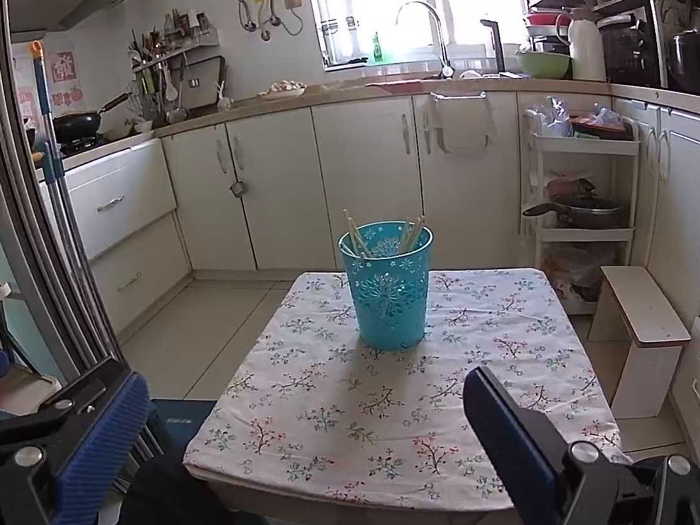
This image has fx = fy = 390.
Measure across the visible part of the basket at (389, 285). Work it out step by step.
Physical size: about 19.3 cm
Opposite edges: (385, 222), (385, 350)
Size in the image = 350 - 222 = 128 px
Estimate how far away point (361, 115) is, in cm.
128.9
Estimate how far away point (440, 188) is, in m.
1.310
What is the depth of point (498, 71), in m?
1.396
